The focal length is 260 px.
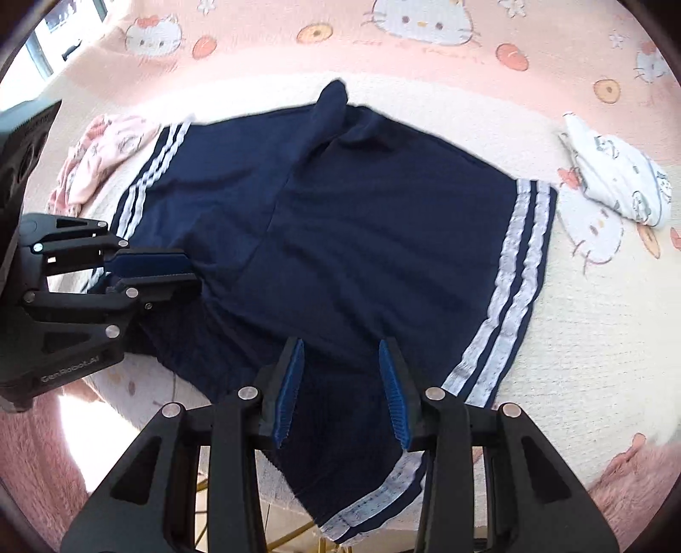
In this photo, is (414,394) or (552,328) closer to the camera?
(414,394)

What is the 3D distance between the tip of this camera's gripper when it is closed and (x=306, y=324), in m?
0.022

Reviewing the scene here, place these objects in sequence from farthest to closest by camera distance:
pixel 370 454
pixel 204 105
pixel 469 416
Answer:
pixel 204 105
pixel 370 454
pixel 469 416

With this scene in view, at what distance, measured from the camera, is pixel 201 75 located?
0.315m

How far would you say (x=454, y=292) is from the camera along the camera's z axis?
135 millimetres

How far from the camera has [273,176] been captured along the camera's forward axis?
0.585 ft

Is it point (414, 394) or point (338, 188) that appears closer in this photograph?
point (414, 394)

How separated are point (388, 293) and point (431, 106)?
0.206 meters

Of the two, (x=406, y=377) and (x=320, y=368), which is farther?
(x=320, y=368)

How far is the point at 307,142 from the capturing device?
0.184 m

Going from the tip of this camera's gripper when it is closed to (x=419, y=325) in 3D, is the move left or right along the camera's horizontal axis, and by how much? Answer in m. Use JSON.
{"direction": "right", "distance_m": 0.041}

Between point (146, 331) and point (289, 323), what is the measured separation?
94 mm

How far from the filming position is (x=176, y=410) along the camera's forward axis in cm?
6.6

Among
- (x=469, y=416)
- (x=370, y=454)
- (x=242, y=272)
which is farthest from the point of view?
(x=242, y=272)

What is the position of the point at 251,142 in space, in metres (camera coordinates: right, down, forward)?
(-0.076, -0.122, 0.201)

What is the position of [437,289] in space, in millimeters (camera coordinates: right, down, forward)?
(55, 5, 136)

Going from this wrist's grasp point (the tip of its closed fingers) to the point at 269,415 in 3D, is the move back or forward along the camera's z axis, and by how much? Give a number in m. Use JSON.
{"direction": "back", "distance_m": 0.058}

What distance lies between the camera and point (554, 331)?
11.6 cm

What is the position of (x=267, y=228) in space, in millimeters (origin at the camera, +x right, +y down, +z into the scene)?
(-45, -33, 161)

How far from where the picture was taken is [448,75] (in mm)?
243

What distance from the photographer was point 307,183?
170 mm

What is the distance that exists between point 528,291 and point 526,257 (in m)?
0.025

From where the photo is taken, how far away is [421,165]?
0.562 ft

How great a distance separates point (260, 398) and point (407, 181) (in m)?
0.156

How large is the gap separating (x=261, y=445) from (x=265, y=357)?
6.4 cm

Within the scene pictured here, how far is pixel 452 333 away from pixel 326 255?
81 mm

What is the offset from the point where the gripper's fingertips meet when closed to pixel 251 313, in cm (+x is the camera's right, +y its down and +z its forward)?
(-4.8, -1.8, 0.7)
